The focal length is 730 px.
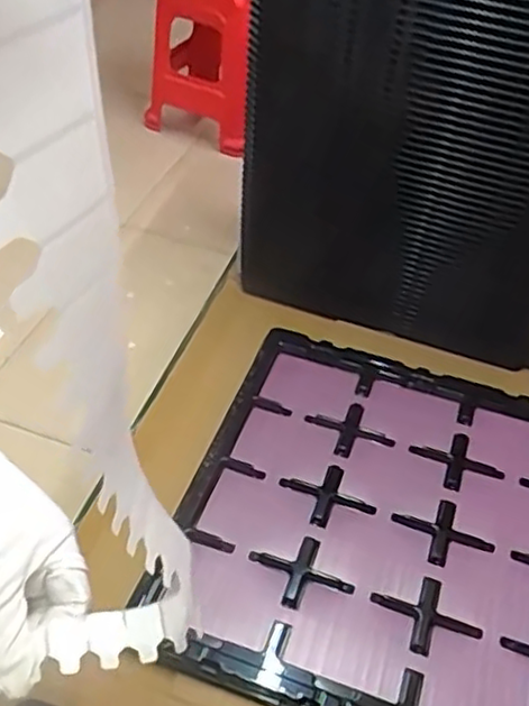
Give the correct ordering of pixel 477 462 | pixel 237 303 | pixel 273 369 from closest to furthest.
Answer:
1. pixel 477 462
2. pixel 273 369
3. pixel 237 303

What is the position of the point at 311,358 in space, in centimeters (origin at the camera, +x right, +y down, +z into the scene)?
(5.0, 0.7, 76.9)

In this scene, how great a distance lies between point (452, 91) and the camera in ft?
2.16

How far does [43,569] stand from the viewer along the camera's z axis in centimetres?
38.4

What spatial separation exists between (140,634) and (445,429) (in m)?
0.41

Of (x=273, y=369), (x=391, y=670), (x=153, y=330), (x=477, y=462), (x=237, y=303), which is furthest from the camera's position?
(x=153, y=330)

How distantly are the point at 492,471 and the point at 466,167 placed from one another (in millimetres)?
292

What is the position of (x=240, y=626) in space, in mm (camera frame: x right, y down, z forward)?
(-18, 213, 557)

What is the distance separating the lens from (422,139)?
0.71 m

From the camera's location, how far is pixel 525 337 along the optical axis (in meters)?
0.82

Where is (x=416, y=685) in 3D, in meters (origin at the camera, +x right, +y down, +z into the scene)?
(0.113, 0.248, 0.535)

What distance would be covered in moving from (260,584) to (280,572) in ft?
0.06

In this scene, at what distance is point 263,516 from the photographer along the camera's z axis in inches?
24.89

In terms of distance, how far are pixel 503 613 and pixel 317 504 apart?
17.5 centimetres

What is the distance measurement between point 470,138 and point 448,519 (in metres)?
0.35

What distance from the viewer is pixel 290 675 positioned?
53.0cm

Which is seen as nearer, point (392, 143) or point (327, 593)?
point (327, 593)

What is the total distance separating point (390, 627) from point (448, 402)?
25.0 cm

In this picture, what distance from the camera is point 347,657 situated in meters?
0.55

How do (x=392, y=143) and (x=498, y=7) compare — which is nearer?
(x=498, y=7)

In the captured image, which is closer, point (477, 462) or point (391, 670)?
point (391, 670)

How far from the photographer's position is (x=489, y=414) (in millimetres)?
721

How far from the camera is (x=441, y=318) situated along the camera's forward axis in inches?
33.03
